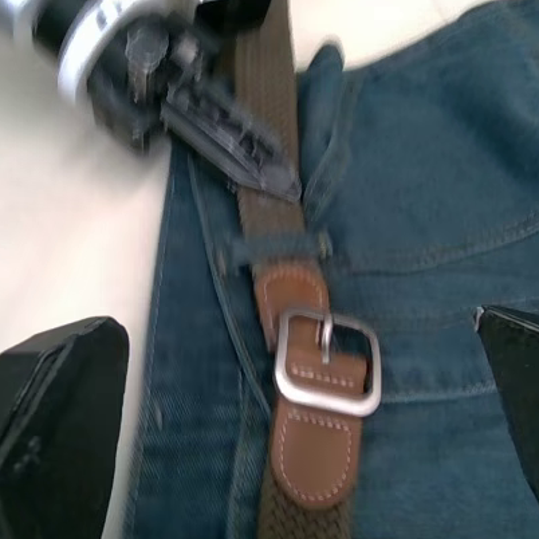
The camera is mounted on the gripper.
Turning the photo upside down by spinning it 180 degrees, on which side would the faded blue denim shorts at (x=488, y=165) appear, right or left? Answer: Left
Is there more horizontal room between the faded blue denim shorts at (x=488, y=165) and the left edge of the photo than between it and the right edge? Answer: Yes
